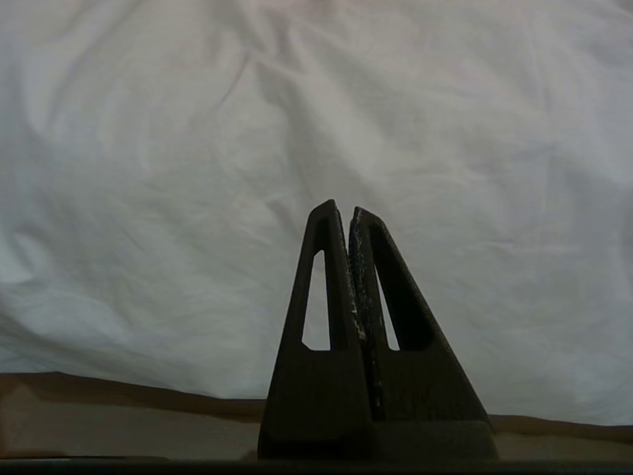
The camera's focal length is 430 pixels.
**Question:** Give me the depth of the spot at pixel column 556, row 322.
**Answer:** around 0.302m

**Question:** Give me the depth of the spot at pixel column 175, row 68.
**Answer:** around 0.327m

**Question:** Give me the depth of the spot at pixel column 519, row 382.
**Answer:** around 0.316m

**Question:** Give me the depth of the spot at pixel column 132, row 235.
**Answer:** around 0.297m

